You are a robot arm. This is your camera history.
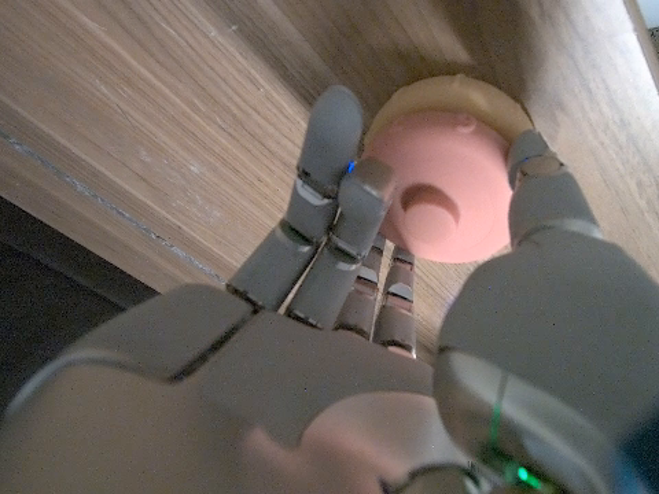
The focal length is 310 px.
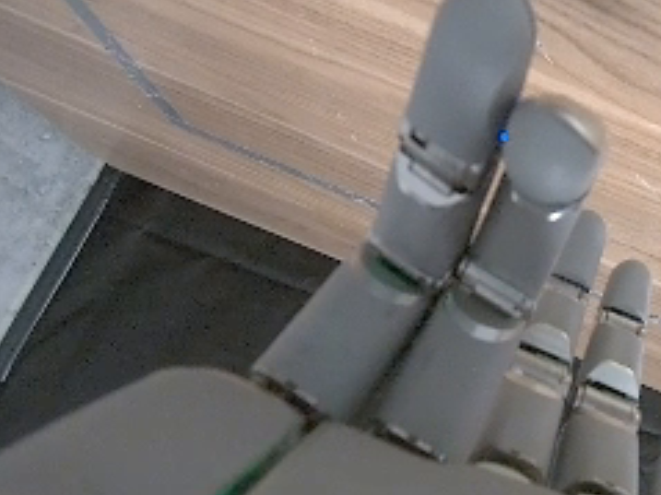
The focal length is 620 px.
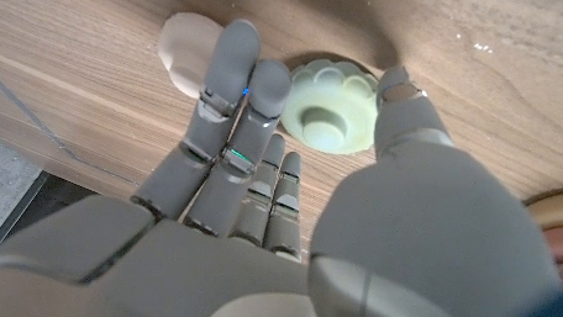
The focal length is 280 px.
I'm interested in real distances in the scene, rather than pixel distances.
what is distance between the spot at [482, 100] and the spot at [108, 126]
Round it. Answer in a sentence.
A string stretched from the spot at [482, 100] to the spot at [108, 126] would measure 35 cm.
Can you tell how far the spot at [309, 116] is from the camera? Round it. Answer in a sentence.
Measured from the camera, the spot at [309, 116] is 16 cm away.
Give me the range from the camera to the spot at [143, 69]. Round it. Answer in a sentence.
Along the camera's viewing axis, the spot at [143, 69] is 21 cm out.
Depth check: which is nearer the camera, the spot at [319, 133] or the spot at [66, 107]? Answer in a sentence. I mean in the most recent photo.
Between the spot at [319, 133] and the spot at [66, 107], the one more in the foreground is the spot at [319, 133].
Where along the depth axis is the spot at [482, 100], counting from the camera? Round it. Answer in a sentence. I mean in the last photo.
The spot at [482, 100] lies at roughly 14 cm from the camera.
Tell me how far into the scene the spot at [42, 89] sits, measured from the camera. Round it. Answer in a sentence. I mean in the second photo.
From where the picture was taken, the spot at [42, 89] is about 69 cm away.
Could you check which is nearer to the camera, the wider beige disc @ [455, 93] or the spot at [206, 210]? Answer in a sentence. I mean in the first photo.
The wider beige disc @ [455, 93] and the spot at [206, 210] differ in depth, and the closer of them is the wider beige disc @ [455, 93].
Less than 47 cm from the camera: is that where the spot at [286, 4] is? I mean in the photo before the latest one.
yes
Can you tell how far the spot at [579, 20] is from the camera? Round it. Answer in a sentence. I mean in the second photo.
The distance between the lens and the spot at [579, 20] is 23 cm.
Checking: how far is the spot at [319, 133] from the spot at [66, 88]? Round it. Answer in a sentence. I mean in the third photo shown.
Between the spot at [319, 133] and the spot at [66, 88], the distance is 27 cm.
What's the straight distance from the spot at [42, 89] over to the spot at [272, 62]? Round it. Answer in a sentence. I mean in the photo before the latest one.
The real-world distance between the spot at [42, 89] and the spot at [272, 62] is approximately 36 cm.
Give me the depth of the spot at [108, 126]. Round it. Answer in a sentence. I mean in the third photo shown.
The distance from the camera to the spot at [108, 126] is 31 cm.
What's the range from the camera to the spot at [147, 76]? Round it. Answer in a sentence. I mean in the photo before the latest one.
The spot at [147, 76] lies at roughly 53 cm from the camera.
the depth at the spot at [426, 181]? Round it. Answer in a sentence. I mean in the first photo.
The z-distance from the camera to the spot at [426, 181] is 12 cm.
